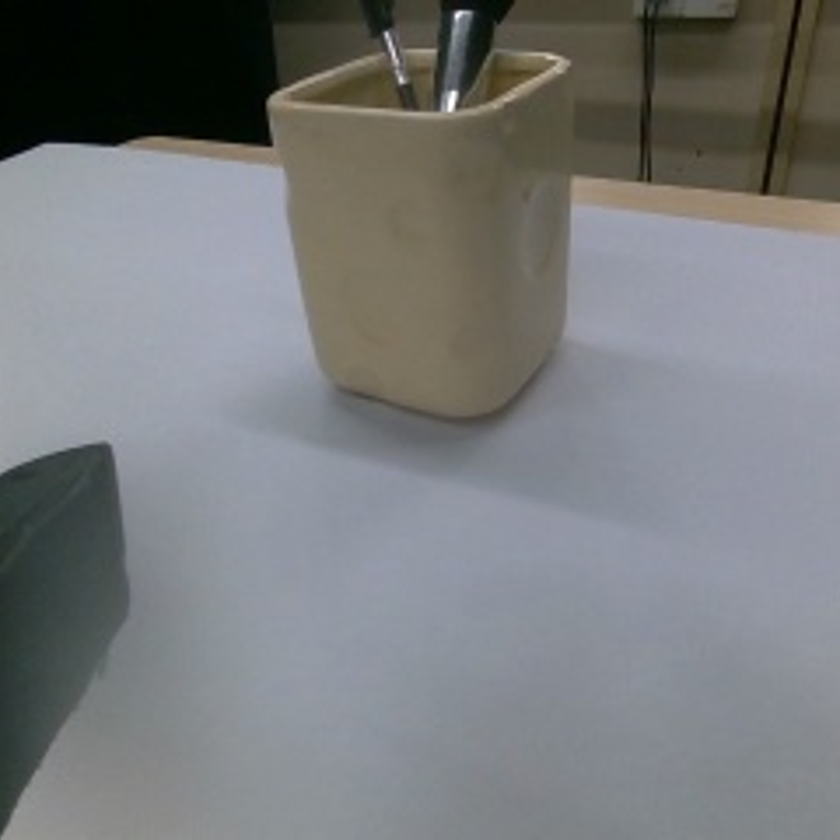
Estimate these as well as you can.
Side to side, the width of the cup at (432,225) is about 3.7 inches.
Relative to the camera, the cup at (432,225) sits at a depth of 8.8 inches.
